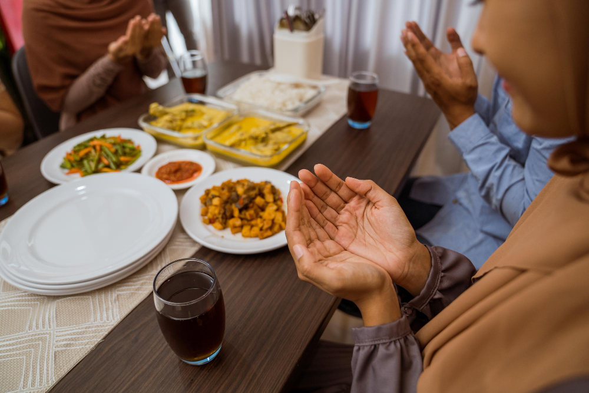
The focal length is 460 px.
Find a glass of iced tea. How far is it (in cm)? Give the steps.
Location: (189, 310)
Endpoints: (180, 259), (200, 364)
Apparent size = √((200 − 180)² + (364 − 259)²) = 107 px
True size ≈ 13.2 cm
Distance = focal length × true size / apparent size = 460 × 13.2 / 107 = 56.7 cm
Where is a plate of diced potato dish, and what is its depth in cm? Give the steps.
Location: (238, 210)
Endpoints: (180, 220), (285, 202)
Apparent size = √((285 − 180)² + (220 − 202)²) = 107 px
True size ≈ 18.2 cm
Distance = focal length × true size / apparent size = 460 × 18.2 / 107 = 78.2 cm
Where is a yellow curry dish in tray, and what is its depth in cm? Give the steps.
Location: (257, 137)
Endpoints: (204, 141), (305, 134)
Apparent size = √((305 − 204)² + (141 − 134)²) = 101 px
True size ≈ 21.9 cm
Distance = focal length × true size / apparent size = 460 × 21.9 / 101 = 99.7 cm
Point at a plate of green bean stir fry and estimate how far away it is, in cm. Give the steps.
Location: (98, 154)
Endpoints: (40, 167), (156, 142)
Apparent size = √((156 − 40)² + (167 − 142)²) = 119 px
True size ≈ 24.6 cm
Distance = focal length × true size / apparent size = 460 × 24.6 / 119 = 95.1 cm
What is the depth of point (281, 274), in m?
0.701
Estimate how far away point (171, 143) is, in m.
1.037
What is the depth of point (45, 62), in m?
1.254
